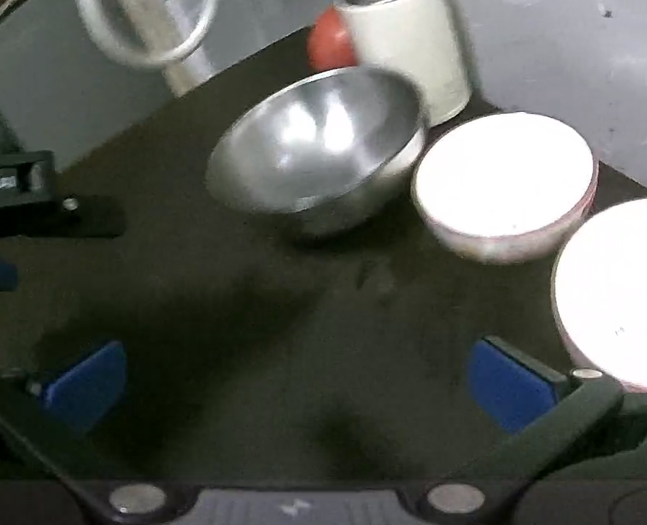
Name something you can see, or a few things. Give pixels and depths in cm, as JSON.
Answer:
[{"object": "steel bowl", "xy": [316, 148], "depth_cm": 31.6}]

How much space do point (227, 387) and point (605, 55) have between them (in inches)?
9.36

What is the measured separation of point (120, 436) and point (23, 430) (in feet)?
0.680

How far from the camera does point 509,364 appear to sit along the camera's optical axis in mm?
110

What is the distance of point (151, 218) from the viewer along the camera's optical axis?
38.2 centimetres

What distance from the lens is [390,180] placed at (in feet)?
0.808

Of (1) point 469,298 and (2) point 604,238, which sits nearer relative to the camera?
(2) point 604,238

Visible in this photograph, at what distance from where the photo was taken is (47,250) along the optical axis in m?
0.413

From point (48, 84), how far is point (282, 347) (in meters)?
0.980

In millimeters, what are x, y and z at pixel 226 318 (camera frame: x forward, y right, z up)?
(286, -52, -30)

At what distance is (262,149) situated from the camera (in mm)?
317

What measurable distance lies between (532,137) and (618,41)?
0.207 ft

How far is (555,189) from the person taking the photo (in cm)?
21.5

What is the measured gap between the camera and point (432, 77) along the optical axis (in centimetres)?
30.6

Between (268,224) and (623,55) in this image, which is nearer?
(623,55)

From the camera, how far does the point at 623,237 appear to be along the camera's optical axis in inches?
7.22

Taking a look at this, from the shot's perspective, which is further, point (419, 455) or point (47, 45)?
point (47, 45)

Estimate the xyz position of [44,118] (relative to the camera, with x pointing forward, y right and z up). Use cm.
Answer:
(100.4, -58.9, 29.5)
